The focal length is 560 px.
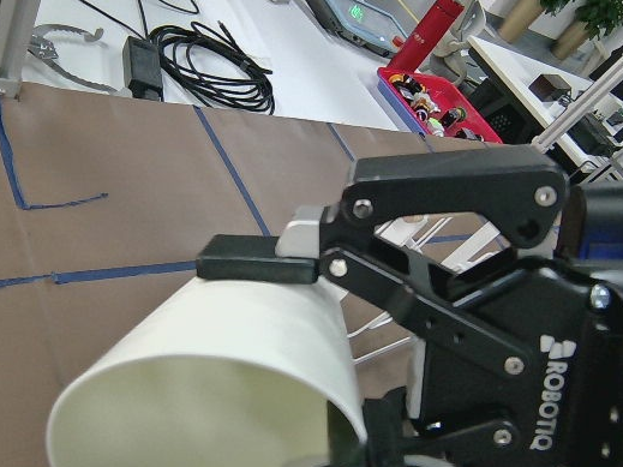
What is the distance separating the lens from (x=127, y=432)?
0.541 feet

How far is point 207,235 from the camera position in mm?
576

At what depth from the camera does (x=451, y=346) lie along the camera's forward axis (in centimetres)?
15.8

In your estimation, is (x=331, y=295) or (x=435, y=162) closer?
(x=435, y=162)

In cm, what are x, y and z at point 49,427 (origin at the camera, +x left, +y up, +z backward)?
(6.6, -4.9, -14.1)

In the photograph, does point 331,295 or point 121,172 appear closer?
point 331,295

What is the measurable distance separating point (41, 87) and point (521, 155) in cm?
55.9

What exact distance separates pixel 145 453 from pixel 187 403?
18mm

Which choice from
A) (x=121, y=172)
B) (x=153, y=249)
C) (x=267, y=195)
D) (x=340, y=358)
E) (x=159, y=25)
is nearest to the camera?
(x=340, y=358)

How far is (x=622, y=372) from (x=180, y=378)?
0.128 meters

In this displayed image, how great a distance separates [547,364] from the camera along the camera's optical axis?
6.25 inches

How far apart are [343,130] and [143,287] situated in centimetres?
49.0

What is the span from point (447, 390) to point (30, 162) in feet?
1.544

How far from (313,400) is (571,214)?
138 millimetres

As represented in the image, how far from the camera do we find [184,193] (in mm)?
598

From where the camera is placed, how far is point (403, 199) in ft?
0.492

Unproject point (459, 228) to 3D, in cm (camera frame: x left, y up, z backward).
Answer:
(-23.5, 0.8, -88.2)

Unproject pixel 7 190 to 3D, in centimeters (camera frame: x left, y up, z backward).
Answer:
(26.0, 3.7, -48.2)

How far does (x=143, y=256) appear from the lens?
1.694ft

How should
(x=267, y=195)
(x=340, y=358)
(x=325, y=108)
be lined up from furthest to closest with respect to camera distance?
(x=325, y=108), (x=267, y=195), (x=340, y=358)

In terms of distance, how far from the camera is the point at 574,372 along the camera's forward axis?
0.519 feet

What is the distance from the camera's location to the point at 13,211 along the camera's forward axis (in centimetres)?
47.3

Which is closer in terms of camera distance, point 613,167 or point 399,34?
point 399,34
